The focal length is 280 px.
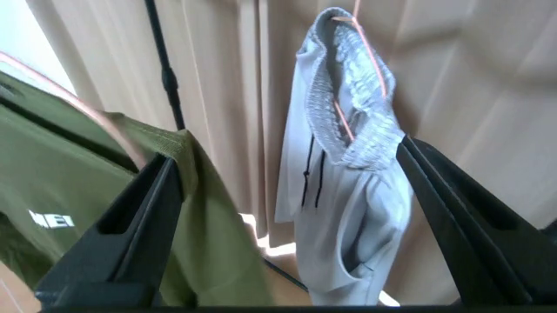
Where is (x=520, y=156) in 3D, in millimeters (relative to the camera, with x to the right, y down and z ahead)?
(447, -1, 509)

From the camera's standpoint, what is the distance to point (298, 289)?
1.120 metres

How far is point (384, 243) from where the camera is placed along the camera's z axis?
327 millimetres

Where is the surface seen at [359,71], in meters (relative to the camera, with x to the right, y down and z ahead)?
(0.112, -0.116, 0.377)

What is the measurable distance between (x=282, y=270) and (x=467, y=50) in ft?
3.333

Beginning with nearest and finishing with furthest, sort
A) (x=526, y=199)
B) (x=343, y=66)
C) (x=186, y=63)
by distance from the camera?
1. (x=343, y=66)
2. (x=526, y=199)
3. (x=186, y=63)

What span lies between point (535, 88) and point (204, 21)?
70.4 cm

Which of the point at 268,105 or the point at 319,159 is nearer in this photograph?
the point at 319,159

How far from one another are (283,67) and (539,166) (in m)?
0.536

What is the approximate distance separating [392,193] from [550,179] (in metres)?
0.425

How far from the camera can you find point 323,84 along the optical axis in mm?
426

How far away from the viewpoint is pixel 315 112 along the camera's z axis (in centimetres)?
41.1

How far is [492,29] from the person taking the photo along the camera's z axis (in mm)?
428

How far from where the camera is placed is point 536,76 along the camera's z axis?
16.92 inches

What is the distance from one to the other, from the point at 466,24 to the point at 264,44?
0.366m

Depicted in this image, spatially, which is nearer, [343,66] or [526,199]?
[343,66]

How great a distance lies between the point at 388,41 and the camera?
0.510 m

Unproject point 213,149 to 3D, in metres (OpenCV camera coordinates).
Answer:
(-0.240, -0.031, 1.069)

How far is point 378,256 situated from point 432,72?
349 millimetres

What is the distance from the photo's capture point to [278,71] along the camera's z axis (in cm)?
66.4

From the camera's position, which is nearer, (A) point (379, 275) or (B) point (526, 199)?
(A) point (379, 275)

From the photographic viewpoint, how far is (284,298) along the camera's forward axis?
111.0 cm

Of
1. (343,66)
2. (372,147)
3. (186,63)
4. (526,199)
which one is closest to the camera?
(372,147)
